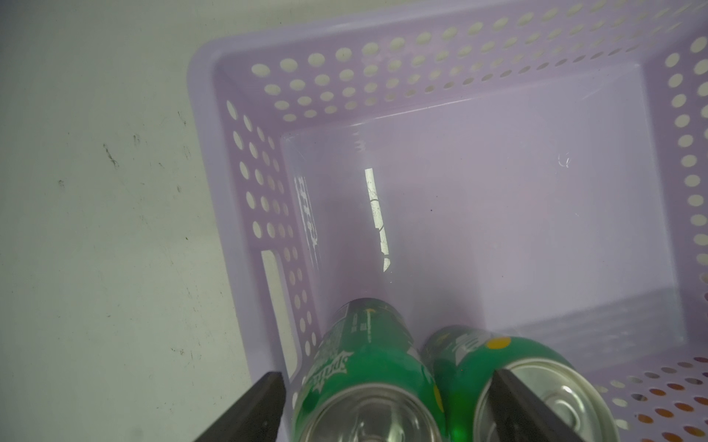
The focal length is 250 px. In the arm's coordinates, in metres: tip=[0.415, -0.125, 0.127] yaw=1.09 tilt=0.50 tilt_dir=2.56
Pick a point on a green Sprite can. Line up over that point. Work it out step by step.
Green Sprite can: pixel (370, 395)
Spot straight below the gripper: (373, 375)
Offset right in the image ≈ -0.001 m
Offset up in the image ≈ -0.004 m
Image right, in the arm's axes = (cos(yaw), sin(yaw)) = (cos(1.09), sin(1.09)) = (0.462, 0.887)
Image up, in the arm's axes = (-sin(yaw), cos(yaw)) = (-0.887, 0.462)
Move = offset right · image right + offset up · image up = -0.001 · (0.462, 0.887) + (-0.004) · (-0.887, 0.462) = (0.003, -0.003) m
Goal = tip + move = (0.415, -0.125) + (0.003, -0.003) = (0.418, -0.128) m
Length of the move = √(0.003² + (-0.003)²) = 0.004 m
Lined up already (within 0.02 m)? 0.004 < 0.02, so yes
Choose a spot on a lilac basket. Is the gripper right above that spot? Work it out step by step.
Lilac basket: pixel (500, 127)
Spot straight below the gripper: (373, 375)
Offset right in the image ≈ 0.111 m
Offset up in the image ≈ 0.136 m
Image right, in the arm's axes = (cos(yaw), sin(yaw)) = (cos(1.09), sin(1.09)) = (0.462, 0.887)
Image up, in the arm's axes = (-sin(yaw), cos(yaw)) = (-0.887, 0.462)
Move = offset right · image right + offset up · image up = 0.111 · (0.462, 0.887) + 0.136 · (-0.887, 0.462) = (-0.069, 0.161) m
Goal = tip + move = (0.415, -0.125) + (-0.069, 0.161) = (0.346, 0.036) m
Length of the move = √((-0.069)² + 0.161²) = 0.175 m
Lined up (within 0.02 m)? 0.175 ≥ 0.02, so no
